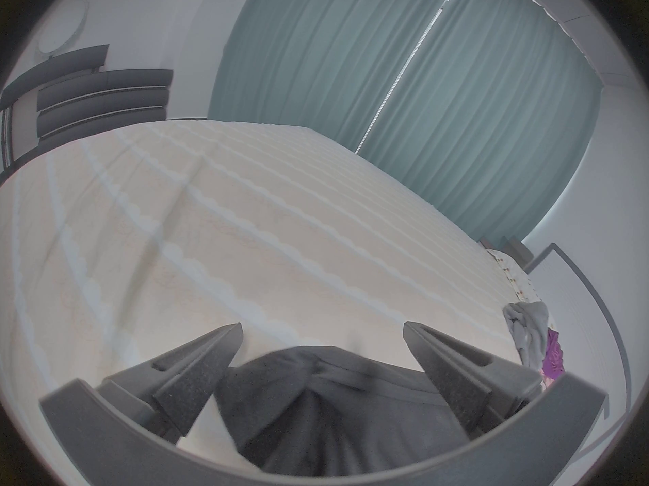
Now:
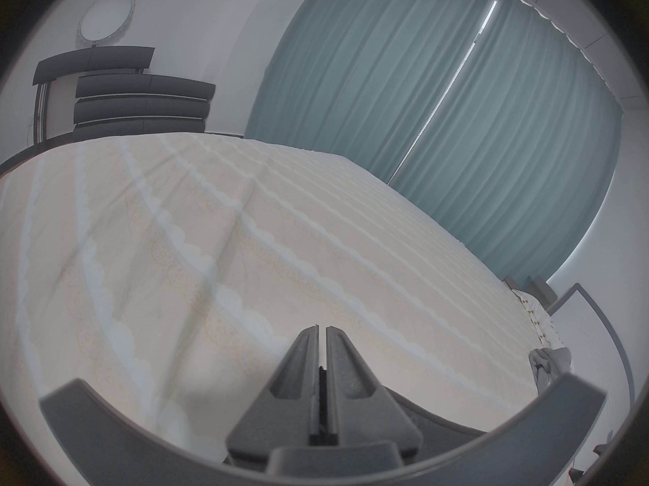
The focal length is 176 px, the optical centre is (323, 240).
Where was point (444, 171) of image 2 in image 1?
[411, 136]
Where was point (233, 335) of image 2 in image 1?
[174, 277]
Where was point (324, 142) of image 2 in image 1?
[289, 115]
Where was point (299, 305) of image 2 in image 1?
[233, 253]
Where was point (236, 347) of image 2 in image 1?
[176, 286]
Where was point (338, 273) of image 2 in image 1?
[276, 226]
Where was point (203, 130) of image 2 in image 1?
[163, 117]
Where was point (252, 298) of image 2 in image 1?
[192, 250]
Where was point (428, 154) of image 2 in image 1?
[395, 120]
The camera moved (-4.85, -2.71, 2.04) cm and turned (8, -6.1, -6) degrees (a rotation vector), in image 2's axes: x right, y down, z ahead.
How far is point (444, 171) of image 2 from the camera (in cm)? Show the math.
Same point in image 1: (411, 136)
Lens distortion: too large to triangulate
Depth ≈ 105.3 cm
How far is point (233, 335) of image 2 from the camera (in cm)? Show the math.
Same point in image 1: (174, 277)
Lens distortion: too large to triangulate
Depth ≈ 9.5 cm
